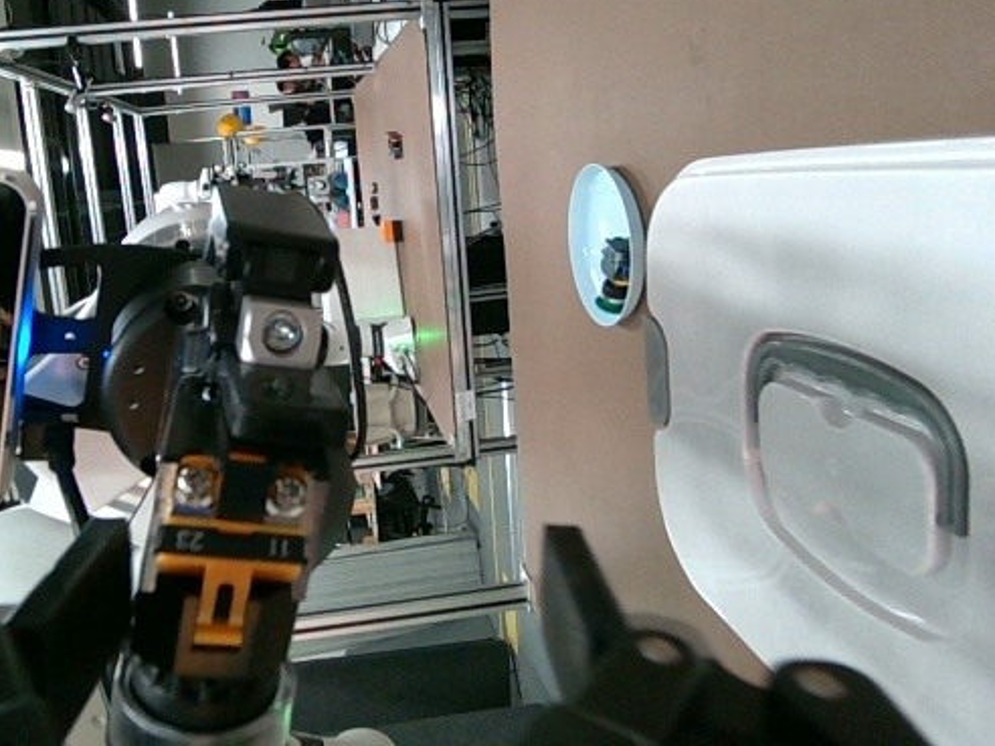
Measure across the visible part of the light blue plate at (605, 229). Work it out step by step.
Physical size ~ 17.4 cm
Opposite edges: (606, 168), (606, 326)
Size in the image = 326 - 168 = 158 px
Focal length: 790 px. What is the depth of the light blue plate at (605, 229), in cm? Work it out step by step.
Distance = focal length * physical size / size in the image = 790 * 17.4 / 158 = 87.0 cm
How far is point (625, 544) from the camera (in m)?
0.943
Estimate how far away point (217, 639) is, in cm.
15.5
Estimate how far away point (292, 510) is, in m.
0.161
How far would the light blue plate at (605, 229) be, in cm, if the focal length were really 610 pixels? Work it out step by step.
Distance = focal length * physical size / size in the image = 610 * 17.4 / 158 = 67.2 cm
